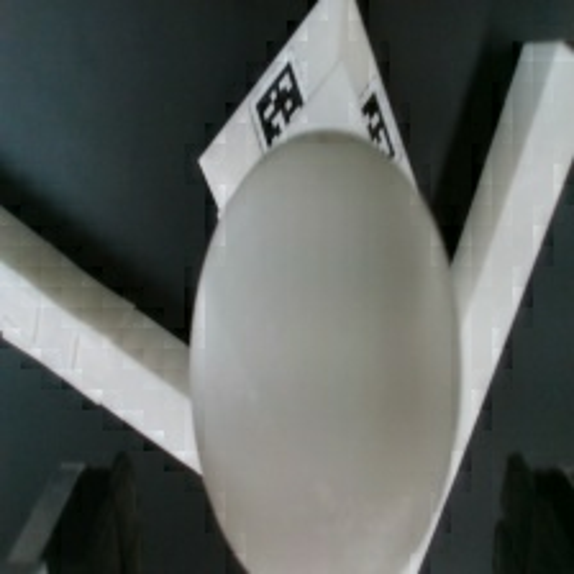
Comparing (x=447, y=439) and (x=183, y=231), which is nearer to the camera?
(x=447, y=439)

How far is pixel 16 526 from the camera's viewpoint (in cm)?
25.8

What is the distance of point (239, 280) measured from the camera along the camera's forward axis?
0.249 feet

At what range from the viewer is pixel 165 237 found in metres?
0.219

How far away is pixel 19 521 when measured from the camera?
0.842ft

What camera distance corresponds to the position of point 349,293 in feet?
0.239

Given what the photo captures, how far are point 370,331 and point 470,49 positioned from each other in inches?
6.24

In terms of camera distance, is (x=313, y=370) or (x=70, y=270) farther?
(x=70, y=270)

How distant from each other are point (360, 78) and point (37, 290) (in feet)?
0.539

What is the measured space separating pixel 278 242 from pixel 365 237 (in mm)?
16

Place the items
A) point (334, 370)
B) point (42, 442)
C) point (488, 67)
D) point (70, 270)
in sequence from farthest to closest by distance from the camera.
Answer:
point (42, 442) > point (70, 270) > point (488, 67) > point (334, 370)

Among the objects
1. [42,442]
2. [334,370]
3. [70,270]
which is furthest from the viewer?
[42,442]

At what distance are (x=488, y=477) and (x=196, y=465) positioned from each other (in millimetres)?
166

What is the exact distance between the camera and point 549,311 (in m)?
0.218

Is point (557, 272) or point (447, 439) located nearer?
point (447, 439)

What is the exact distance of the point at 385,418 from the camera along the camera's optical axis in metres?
0.074

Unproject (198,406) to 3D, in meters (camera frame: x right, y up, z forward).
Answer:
(-0.019, -0.014, 0.081)

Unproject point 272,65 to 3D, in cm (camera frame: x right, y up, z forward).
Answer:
(-0.9, 5.8, 19.3)

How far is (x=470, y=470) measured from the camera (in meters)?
0.236

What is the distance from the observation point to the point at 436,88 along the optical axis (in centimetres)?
20.0

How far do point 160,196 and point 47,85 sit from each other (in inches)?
2.51

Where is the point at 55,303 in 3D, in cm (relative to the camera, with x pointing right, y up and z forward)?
(-11.5, -0.6, 19.7)

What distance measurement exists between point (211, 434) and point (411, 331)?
0.040 m
